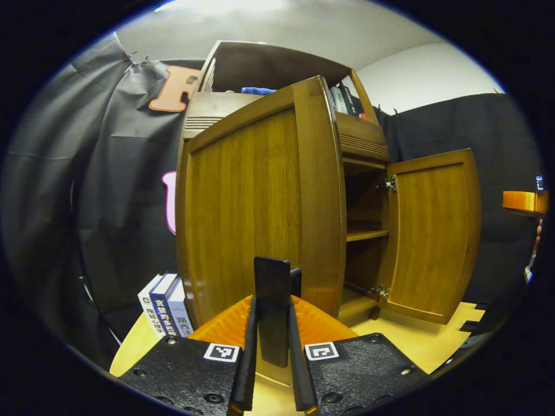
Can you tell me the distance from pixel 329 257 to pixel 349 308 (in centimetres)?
53.0

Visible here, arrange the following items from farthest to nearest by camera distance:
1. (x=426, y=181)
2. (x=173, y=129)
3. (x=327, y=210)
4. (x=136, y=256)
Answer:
(x=173, y=129)
(x=136, y=256)
(x=426, y=181)
(x=327, y=210)

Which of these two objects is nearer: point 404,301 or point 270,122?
point 270,122

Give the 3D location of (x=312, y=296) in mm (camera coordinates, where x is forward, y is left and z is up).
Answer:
(129, -28, -79)

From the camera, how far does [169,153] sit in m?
0.565

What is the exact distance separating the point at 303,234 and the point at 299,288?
50 millimetres

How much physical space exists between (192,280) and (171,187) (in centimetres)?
45.5

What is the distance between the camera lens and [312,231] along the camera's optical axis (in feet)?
0.443

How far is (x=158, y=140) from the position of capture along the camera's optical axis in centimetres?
52.7

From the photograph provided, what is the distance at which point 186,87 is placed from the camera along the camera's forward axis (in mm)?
557

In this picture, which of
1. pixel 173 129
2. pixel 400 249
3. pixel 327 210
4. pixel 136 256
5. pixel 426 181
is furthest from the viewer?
pixel 173 129

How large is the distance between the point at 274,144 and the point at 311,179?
0.059 m

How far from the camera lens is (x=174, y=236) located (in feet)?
1.913

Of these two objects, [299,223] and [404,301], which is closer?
[299,223]

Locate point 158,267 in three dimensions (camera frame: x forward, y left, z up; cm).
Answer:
(54.4, 43.4, -24.6)

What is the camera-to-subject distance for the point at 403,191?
41.4 cm

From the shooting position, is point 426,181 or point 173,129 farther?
point 173,129

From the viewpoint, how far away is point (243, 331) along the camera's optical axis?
76 mm

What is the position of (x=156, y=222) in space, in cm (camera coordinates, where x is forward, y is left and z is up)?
(54.9, 42.5, -5.5)

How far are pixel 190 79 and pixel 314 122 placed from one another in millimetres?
819

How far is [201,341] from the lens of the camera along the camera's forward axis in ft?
0.192

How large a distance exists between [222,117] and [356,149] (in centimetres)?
32.0

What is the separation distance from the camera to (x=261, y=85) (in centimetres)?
62.9
